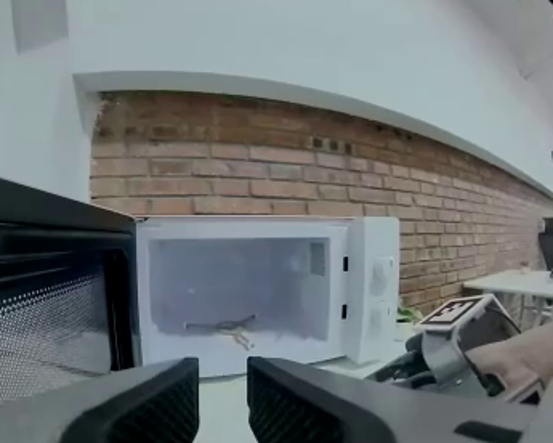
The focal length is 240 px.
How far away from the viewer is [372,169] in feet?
3.078

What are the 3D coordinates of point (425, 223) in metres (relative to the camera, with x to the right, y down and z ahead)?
(0.664, 0.004, 1.038)

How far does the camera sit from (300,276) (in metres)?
0.471

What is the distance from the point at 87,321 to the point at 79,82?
650 millimetres

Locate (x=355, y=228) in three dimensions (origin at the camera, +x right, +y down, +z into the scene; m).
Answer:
(0.127, 0.011, 0.395)

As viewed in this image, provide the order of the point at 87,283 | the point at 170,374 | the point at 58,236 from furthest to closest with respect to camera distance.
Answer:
the point at 87,283, the point at 58,236, the point at 170,374

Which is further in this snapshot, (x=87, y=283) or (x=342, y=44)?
(x=342, y=44)

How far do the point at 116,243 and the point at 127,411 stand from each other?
203mm

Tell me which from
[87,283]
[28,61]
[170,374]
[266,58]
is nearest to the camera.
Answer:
[170,374]

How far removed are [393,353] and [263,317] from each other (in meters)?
0.288

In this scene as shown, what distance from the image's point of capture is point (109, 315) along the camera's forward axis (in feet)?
0.677

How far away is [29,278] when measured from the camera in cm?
9.4

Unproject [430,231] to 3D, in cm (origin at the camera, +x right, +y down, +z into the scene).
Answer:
(69.7, 3.8, 104.9)

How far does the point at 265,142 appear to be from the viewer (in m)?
0.772

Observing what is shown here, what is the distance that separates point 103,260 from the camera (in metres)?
0.198

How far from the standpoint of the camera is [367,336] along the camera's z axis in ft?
1.228

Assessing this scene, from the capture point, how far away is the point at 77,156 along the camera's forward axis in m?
0.488

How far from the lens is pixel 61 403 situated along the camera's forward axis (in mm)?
44

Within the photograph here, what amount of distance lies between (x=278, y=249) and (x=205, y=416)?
1.278ft

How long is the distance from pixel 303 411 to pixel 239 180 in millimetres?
698

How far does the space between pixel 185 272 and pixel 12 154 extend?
484 mm

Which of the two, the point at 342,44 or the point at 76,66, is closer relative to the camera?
the point at 76,66

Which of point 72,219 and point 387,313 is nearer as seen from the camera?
point 72,219
